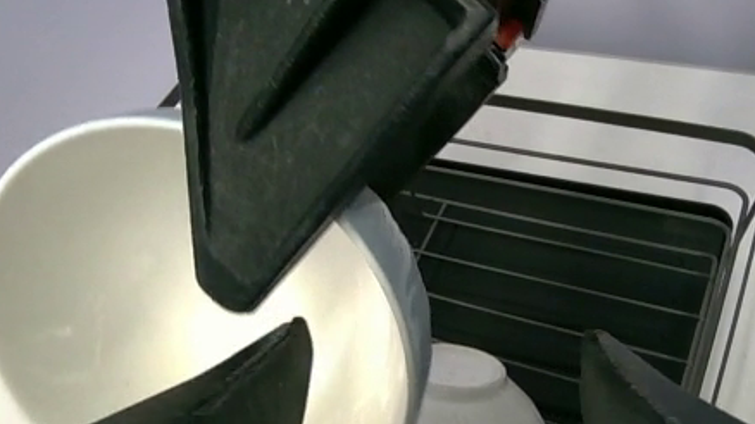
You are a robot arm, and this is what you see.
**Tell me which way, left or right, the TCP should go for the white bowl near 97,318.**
left

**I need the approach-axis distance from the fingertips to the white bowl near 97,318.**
2.6 cm

